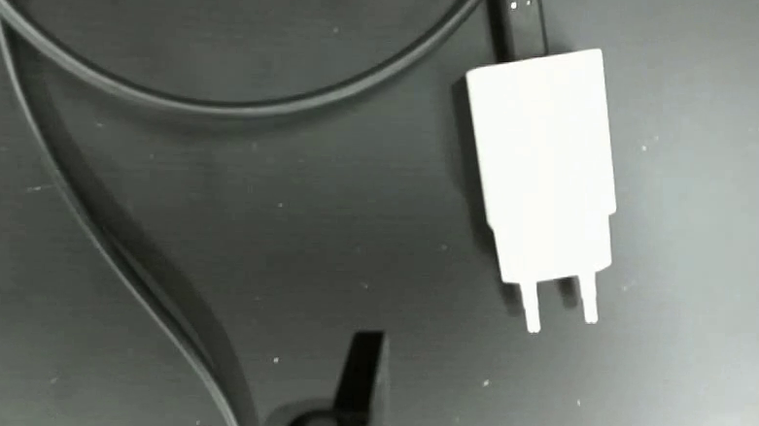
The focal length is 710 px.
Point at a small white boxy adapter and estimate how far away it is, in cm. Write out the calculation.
Location: (537, 95)
Endpoints: (532, 57), (564, 277)
Apparent size = sqrt((564 - 532)^2 + (277 - 57)^2) = 222 px
True size ≈ 6.9 cm
Depth = focal length * true size / apparent size = 710 * 6.9 / 222 = 22.1 cm
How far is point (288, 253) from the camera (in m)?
0.234
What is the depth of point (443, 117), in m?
0.226
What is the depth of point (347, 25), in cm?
21.8
